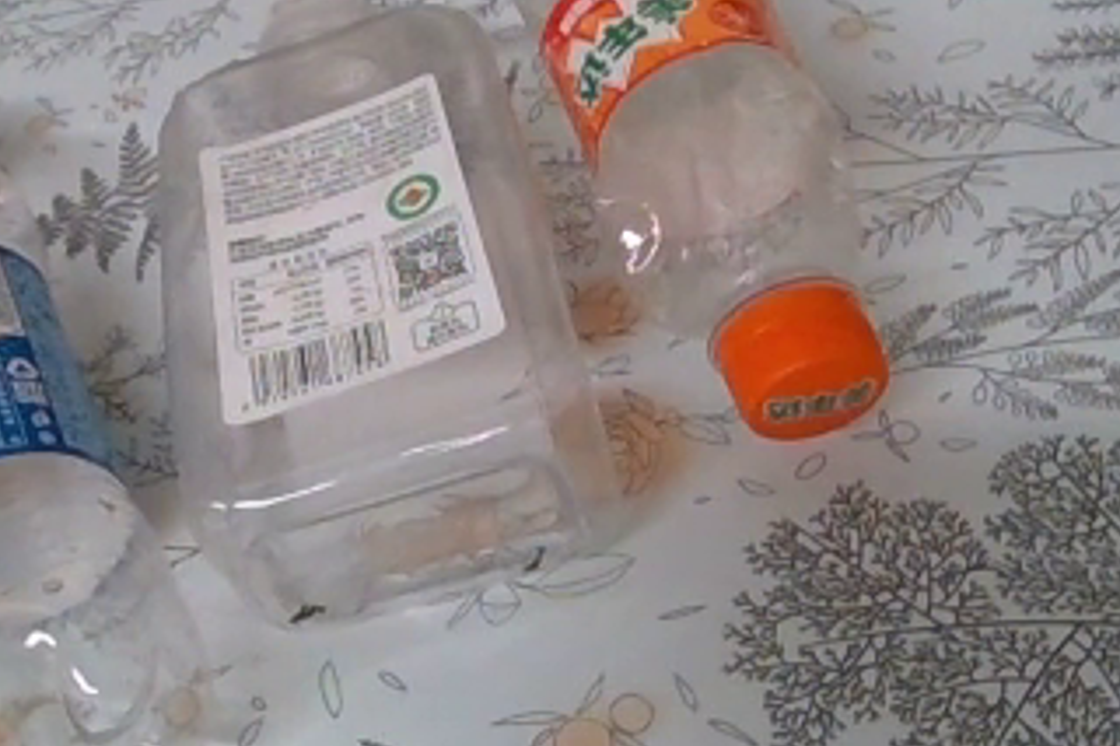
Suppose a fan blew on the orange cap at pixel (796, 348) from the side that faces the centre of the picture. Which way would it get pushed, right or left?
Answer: right
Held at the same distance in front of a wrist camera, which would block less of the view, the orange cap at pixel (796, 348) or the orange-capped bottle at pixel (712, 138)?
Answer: the orange cap
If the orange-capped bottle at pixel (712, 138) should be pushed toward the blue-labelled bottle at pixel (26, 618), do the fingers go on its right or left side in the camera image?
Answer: right
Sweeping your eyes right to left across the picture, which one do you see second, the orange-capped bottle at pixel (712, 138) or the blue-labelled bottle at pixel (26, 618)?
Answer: the blue-labelled bottle
